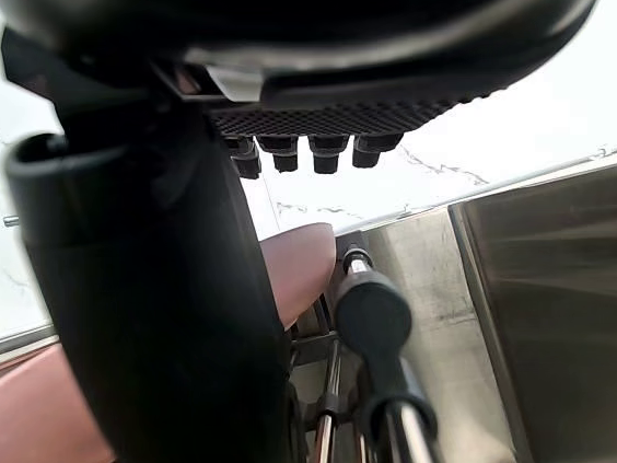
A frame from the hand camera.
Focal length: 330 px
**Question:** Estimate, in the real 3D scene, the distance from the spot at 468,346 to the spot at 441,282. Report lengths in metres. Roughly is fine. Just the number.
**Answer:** 0.04

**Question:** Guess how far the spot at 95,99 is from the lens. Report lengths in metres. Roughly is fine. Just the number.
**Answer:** 0.05

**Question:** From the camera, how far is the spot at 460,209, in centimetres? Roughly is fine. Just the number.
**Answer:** 21

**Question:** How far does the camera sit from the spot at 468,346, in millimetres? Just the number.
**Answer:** 208

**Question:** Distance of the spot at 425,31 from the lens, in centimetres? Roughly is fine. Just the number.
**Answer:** 4

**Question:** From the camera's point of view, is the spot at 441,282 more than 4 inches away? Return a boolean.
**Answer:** true

